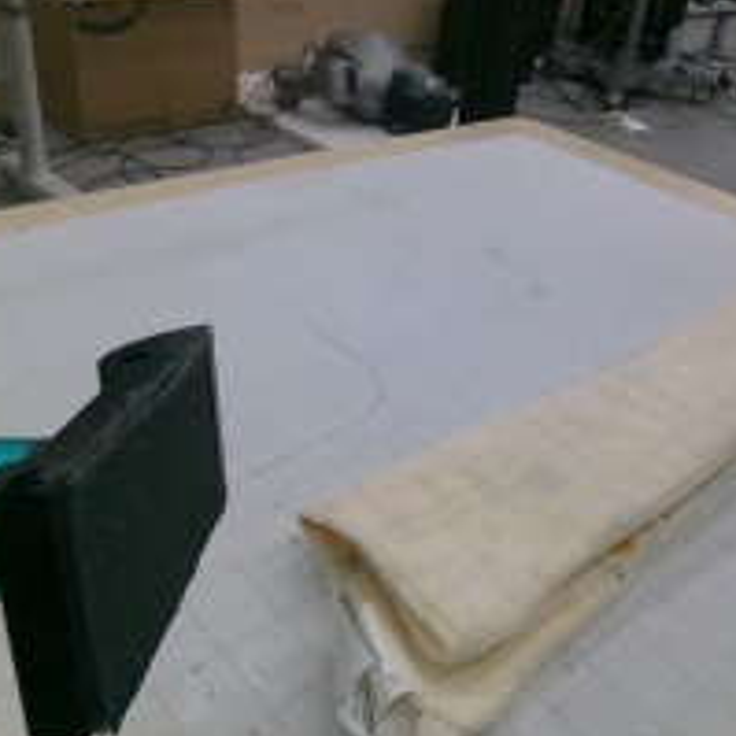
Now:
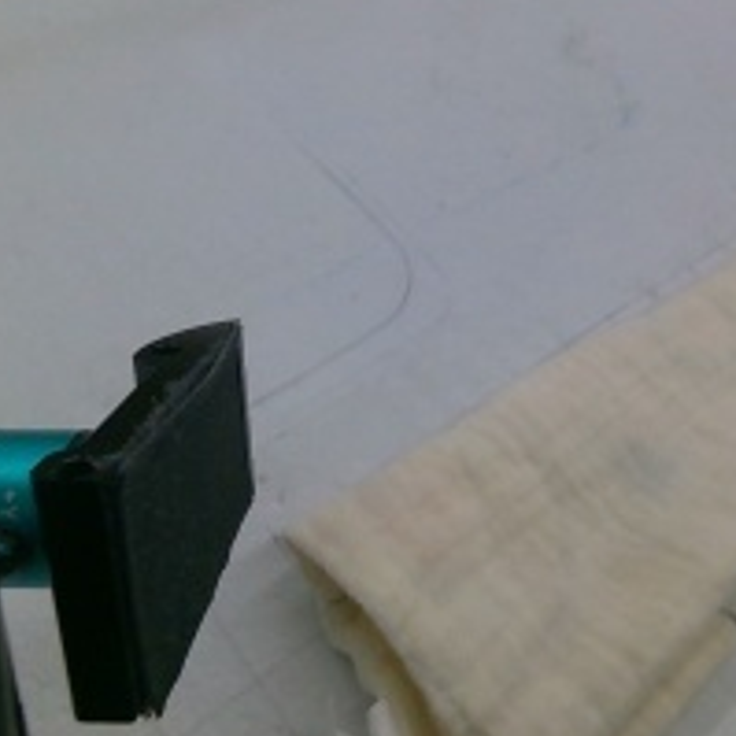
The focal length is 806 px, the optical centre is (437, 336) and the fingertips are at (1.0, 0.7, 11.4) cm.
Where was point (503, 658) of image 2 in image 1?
[448, 574]
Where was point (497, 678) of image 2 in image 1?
[444, 581]
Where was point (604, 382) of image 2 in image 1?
[516, 433]
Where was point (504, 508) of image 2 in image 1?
[448, 501]
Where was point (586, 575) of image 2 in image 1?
[505, 540]
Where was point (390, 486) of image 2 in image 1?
[368, 482]
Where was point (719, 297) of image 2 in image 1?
[599, 386]
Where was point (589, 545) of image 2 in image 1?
[507, 524]
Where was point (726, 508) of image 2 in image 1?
[601, 494]
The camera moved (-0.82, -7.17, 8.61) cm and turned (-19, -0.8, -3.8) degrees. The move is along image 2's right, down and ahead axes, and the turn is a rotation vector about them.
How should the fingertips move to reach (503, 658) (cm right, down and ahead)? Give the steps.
In image 1: (448, 574)
Lens distortion: small
Without the rotation = (448, 574) rotated by (19, 0.8, 3.8) degrees = (452, 301)
Disparity in y = 301 - 658 = -357 px
Pixels from centre = 301 - 336 = -35 px
Depth = (focal length · move down - pixels from centre · move ahead) / disparity = (806 · (-7.17) - (-35) · 8.61) / (-357) = (-5779.02 - (-301.35)) / (-357) = -5477.67 / (-357) = 15.3 cm
Right of the camera = (x - centre x) · depth / focal length = (503 - 437) · 15.3 / 806 = 1.3 cm
Down from the camera = (y - centre y) · depth / focal length = (658 - 336) · 15.3 / 806 = 6.1 cm
Offset = (right, down, depth) - fingertips = (1.3, 6.1, 15.3) - (1.0, 0.7, 11.4) = (0.3, 5.4, 3.9) cm
Would the fingertips close on that exact spot? no
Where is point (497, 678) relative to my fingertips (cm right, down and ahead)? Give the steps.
In image 1: (444, 581)
Lens distortion: small
Without the rotation = (444, 581) rotated by (19, 0.8, 3.8) degrees = (448, 307)
Disparity in y = 307 - 678 = -371 px
Pixels from centre = 307 - 336 = -29 px
Depth = (focal length · move down - pixels from centre · move ahead) / disparity = (806 · (-7.17) - (-29) · 8.61) / (-371) = (-5779.02 - (-249.69)) / (-371) = -5529.33 / (-371) = 14.9 cm
Right of the camera = (x - centre x) · depth / focal length = (497 - 437) · 14.9 / 806 = 1.1 cm
Down from the camera = (y - centre y) · depth / focal length = (678 - 336) · 14.9 / 806 = 6.3 cm
Offset = (right, down, depth) - fingertips = (1.1, 6.3, 14.9) - (1.0, 0.7, 11.4) = (0.1, 5.6, 3.5) cm
Would the fingertips close on that exact spot? no
